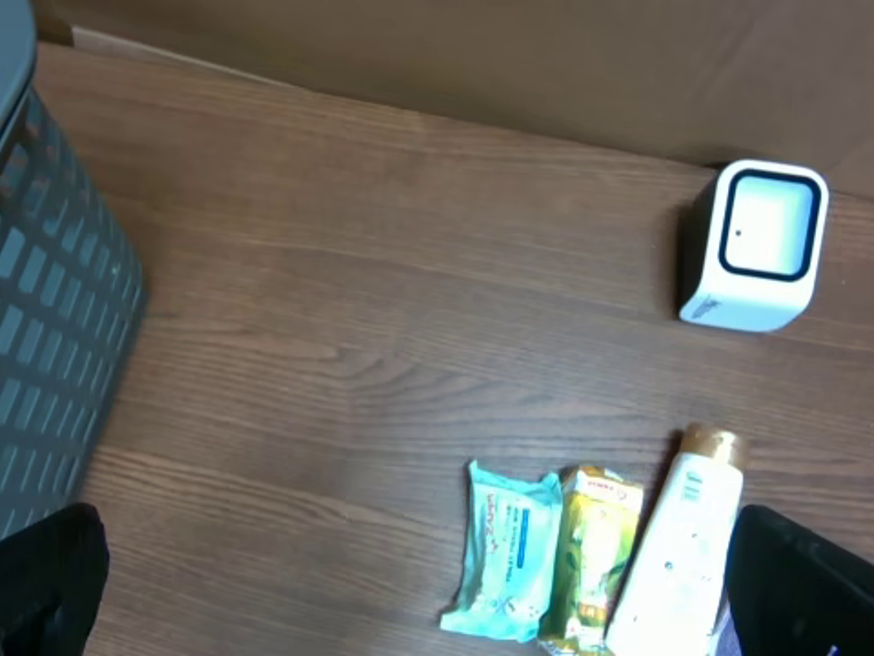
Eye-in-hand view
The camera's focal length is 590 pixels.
Input: Relative to the TCP, is the packet located at (516,507) off to the right?
[a] No
[b] Yes
Output: [b] Yes
Input: Distance from the jaw tips to the packet located at (516,507) along the approach axis?
[a] 59 cm
[b] 28 cm
Output: [b] 28 cm
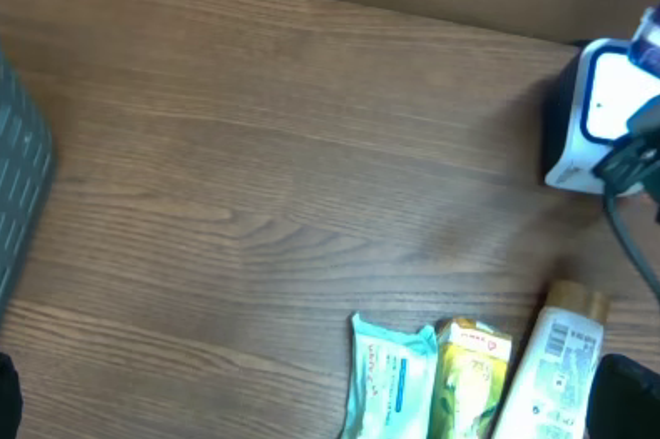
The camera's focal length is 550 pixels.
Input: Relative to the TCP, is the packet located at (395,358) off to the right?
[a] No
[b] Yes
Output: [b] Yes
Input: Distance from the jaw tips to the packet located at (395,358) along the approach axis?
[a] 27 cm
[b] 13 cm
Output: [a] 27 cm
